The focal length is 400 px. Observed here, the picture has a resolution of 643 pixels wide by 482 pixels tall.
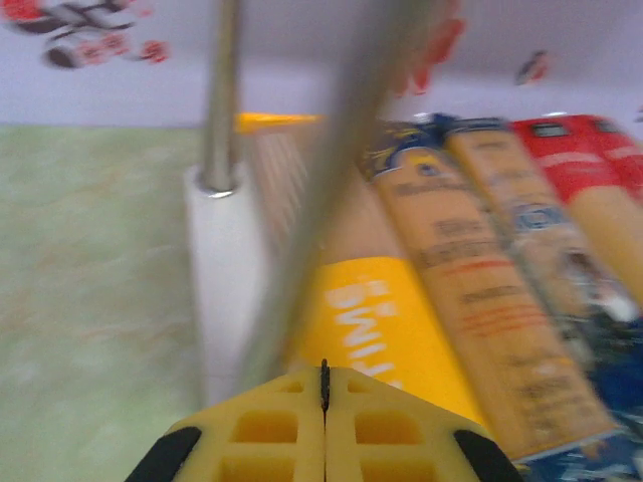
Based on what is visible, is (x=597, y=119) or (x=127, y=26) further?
(x=597, y=119)

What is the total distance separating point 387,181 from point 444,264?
7.7 centimetres

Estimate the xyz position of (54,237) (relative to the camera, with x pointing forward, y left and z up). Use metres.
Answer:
(0.298, 0.203, 0.002)

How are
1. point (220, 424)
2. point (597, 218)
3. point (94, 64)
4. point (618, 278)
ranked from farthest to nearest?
point (94, 64) → point (597, 218) → point (618, 278) → point (220, 424)

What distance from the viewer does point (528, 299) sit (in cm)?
24.0

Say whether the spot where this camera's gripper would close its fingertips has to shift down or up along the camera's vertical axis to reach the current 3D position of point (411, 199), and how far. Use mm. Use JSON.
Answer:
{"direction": "up", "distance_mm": 59}

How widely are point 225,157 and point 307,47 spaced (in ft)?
0.583

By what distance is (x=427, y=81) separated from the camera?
0.435 metres

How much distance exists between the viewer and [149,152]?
1.221 ft

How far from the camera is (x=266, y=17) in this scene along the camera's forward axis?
33.8cm

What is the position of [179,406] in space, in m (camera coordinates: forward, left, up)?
(0.247, 0.090, -0.104)

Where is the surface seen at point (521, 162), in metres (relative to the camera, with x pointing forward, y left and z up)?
(0.326, -0.167, 0.065)

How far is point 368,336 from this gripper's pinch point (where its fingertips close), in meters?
0.103

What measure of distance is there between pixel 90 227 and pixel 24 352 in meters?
0.104

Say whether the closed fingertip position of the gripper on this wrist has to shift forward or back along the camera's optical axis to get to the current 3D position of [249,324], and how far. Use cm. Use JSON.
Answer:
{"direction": "forward", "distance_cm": 12.4}

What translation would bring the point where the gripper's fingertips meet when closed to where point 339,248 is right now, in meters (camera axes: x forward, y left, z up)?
(0.132, -0.009, 0.025)

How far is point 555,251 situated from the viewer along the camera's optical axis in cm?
26.8

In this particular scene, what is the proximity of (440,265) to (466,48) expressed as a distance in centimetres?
28.6

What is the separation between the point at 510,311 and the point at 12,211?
1.193 ft

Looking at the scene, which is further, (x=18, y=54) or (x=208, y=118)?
(x=18, y=54)

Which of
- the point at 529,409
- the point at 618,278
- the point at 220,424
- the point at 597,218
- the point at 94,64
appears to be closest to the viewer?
the point at 220,424

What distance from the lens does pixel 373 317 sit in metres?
0.200

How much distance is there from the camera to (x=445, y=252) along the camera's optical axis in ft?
0.818

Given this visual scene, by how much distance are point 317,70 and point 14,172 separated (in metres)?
0.283

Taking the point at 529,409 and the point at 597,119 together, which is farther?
the point at 597,119

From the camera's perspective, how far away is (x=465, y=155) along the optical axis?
0.327 m

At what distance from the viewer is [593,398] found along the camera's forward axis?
0.692 ft
